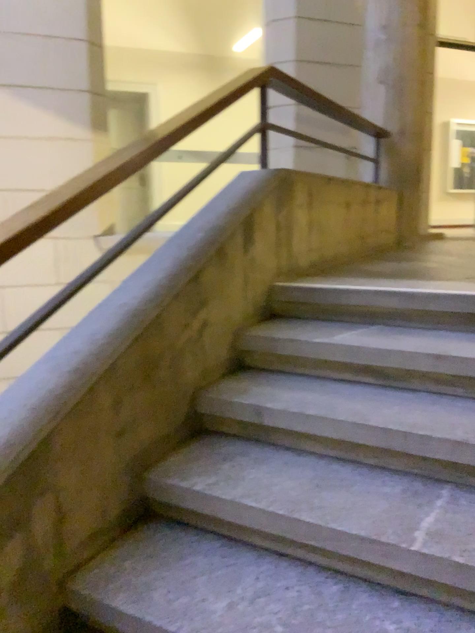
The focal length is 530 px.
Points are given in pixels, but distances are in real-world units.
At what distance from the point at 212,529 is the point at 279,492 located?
0.25m

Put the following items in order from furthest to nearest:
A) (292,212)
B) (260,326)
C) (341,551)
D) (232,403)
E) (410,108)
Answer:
(410,108)
(292,212)
(260,326)
(232,403)
(341,551)

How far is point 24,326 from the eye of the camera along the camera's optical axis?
1.43 m

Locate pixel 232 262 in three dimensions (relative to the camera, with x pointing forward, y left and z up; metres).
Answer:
(2.08, 0.02, 0.19)

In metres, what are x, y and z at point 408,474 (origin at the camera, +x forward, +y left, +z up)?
(1.56, -0.50, -0.49)

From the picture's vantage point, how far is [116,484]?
5.06 feet

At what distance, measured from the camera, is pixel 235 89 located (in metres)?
2.18

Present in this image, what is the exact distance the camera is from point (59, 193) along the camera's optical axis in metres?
1.48

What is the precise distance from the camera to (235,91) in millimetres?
2180

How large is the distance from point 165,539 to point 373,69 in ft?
13.3

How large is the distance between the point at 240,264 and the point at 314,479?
924 mm

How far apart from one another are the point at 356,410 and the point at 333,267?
5.05ft

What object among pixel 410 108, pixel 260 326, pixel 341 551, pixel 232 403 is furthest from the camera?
pixel 410 108

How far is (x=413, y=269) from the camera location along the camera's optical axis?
3.04 metres

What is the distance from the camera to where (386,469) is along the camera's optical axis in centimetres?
159

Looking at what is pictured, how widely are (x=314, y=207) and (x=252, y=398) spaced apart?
1348mm

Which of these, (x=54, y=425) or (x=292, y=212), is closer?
(x=54, y=425)

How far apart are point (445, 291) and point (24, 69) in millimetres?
3801

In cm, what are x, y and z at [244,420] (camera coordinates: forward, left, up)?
(182, -3, -38)

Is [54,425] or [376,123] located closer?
[54,425]

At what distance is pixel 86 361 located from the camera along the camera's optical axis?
60.2 inches

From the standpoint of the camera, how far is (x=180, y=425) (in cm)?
183

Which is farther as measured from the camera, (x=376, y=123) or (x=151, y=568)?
(x=376, y=123)
